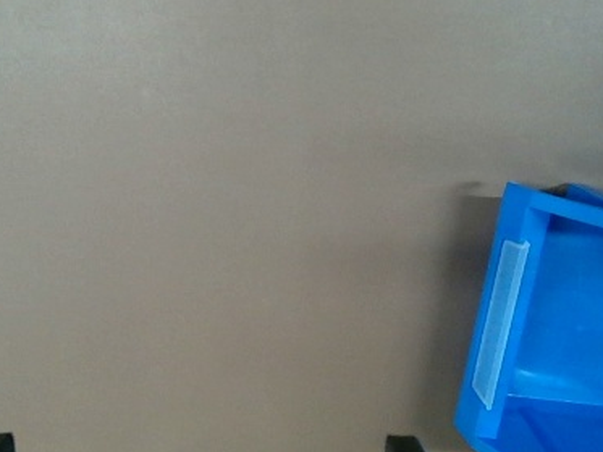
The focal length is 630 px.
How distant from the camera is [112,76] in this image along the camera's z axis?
566 millimetres

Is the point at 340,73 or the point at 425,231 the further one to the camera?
the point at 425,231

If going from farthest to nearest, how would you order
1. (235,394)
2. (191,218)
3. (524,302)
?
(235,394) > (191,218) > (524,302)

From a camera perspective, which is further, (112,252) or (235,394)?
(235,394)

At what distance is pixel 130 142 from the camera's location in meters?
0.582

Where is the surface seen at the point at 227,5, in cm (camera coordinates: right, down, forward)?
(-6.7, -19.6, 55.4)

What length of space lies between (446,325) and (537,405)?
0.421ft

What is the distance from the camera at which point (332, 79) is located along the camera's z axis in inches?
22.59

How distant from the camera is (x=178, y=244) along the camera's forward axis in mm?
607

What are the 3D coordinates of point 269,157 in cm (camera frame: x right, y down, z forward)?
(-3.1, -6.4, 58.9)

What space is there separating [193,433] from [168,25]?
1.368 feet

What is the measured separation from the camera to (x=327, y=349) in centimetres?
63.9

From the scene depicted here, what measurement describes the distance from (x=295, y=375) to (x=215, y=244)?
161 mm

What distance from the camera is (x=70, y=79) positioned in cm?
56.6

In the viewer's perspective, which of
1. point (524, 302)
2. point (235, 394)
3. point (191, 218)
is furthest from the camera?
point (235, 394)

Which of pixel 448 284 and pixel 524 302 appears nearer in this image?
pixel 524 302

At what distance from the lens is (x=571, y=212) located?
0.504 m

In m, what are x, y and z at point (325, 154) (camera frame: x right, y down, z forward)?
(0.021, -0.067, 0.590)

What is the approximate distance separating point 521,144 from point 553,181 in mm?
48

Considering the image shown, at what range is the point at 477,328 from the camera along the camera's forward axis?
1.978 feet

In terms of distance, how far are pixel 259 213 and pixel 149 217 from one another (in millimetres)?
107

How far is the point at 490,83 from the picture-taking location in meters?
0.579

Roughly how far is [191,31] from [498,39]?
271 millimetres
